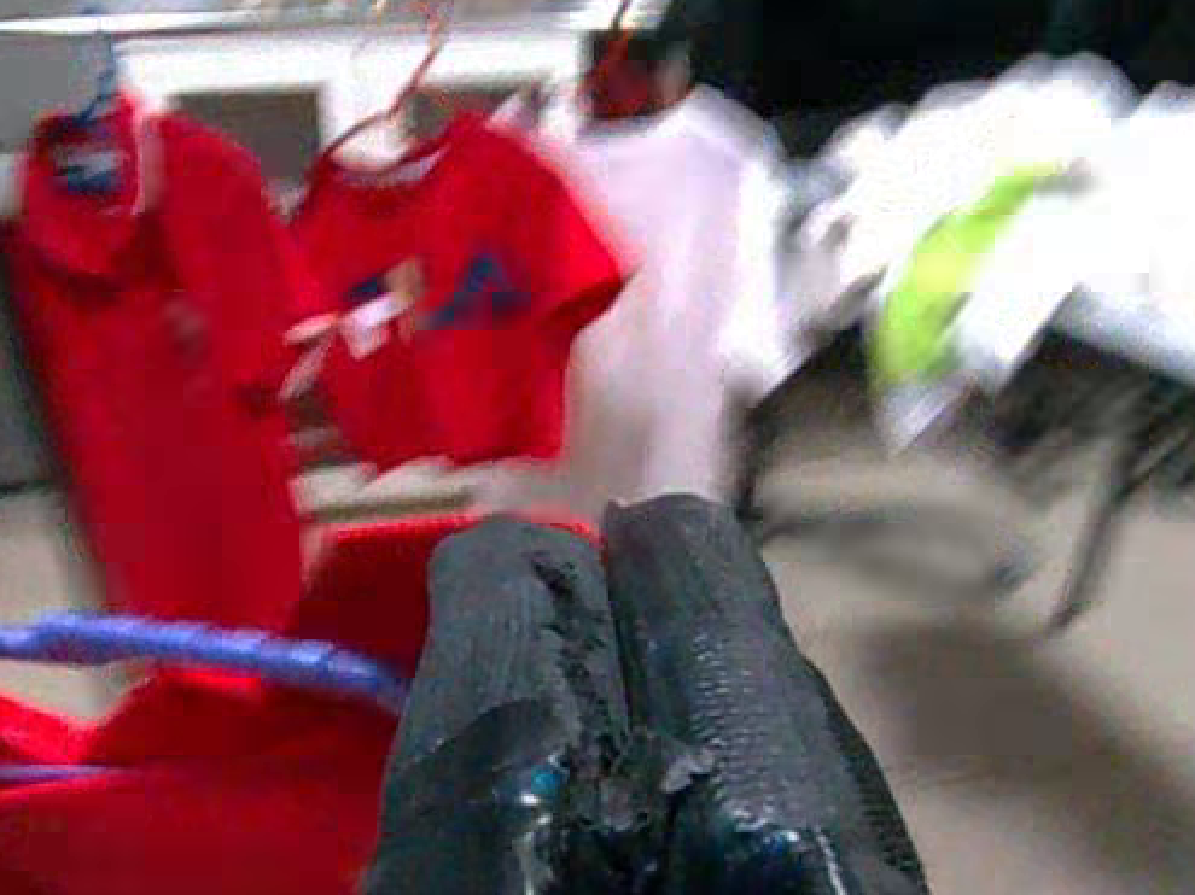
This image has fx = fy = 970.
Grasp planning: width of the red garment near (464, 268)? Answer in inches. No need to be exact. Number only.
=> 11
